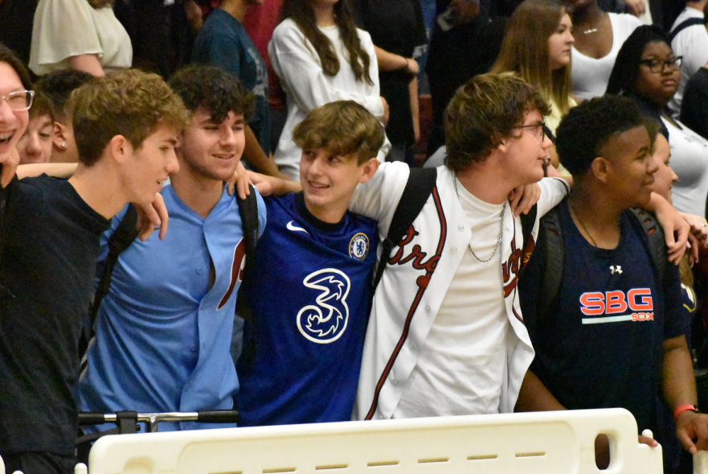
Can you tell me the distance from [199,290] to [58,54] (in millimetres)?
2351

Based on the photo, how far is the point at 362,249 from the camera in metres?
5.73

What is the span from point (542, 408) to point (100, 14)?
2.90m

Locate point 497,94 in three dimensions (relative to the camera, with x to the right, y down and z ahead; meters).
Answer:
(0.48, -0.48, 5.96)

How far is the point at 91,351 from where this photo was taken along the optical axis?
533 cm

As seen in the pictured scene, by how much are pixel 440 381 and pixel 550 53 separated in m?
2.98

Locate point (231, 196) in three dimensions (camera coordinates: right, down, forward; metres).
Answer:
(-0.39, -0.13, 5.65)

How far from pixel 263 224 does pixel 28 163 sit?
0.76m

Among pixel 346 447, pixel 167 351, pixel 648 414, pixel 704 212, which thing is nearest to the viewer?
pixel 346 447

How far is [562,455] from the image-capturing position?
4508 mm

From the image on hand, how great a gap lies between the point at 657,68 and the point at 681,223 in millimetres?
2605

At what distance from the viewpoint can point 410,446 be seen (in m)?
4.27

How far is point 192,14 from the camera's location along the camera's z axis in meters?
9.41

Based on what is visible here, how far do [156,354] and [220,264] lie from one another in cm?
33

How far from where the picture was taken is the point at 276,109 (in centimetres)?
856

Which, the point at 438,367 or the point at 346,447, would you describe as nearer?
the point at 346,447

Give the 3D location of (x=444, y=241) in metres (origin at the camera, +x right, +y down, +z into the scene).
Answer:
(0.29, 0.01, 5.72)

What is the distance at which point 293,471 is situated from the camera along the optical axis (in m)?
4.10

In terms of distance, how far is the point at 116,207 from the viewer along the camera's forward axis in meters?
4.72

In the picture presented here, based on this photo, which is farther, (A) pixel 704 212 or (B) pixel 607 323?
(A) pixel 704 212

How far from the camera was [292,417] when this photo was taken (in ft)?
18.2

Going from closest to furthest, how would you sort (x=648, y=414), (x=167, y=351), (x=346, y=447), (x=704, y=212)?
(x=346, y=447) → (x=167, y=351) → (x=648, y=414) → (x=704, y=212)
